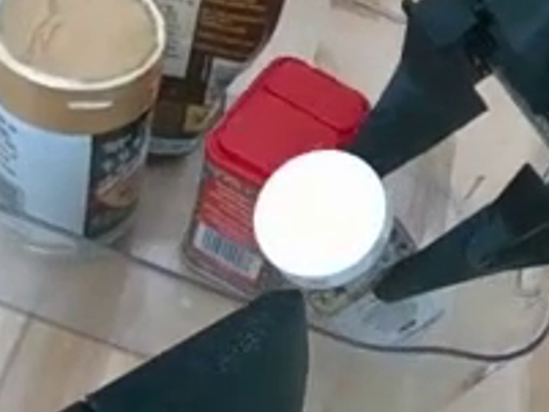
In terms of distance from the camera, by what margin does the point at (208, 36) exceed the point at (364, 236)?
Estimated 10.4 centimetres.

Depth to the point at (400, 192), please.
The camera is 45.1 centimetres from the point at (400, 192).

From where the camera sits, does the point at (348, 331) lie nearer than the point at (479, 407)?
yes

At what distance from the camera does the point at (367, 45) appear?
Estimated at 50.4 centimetres.

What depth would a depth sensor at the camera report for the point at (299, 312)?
10.1 centimetres.

